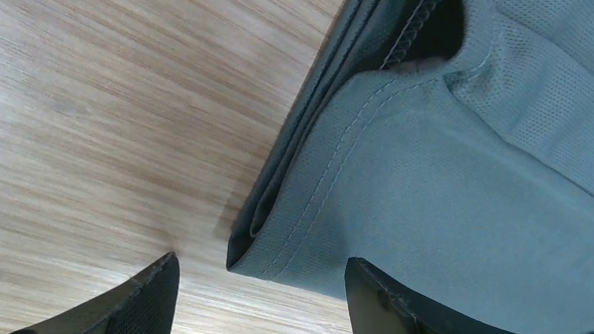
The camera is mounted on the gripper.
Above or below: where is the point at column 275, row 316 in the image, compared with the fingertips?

below

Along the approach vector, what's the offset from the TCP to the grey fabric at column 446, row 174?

1.2 in

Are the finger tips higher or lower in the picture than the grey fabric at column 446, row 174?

lower

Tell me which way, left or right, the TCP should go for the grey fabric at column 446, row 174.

right

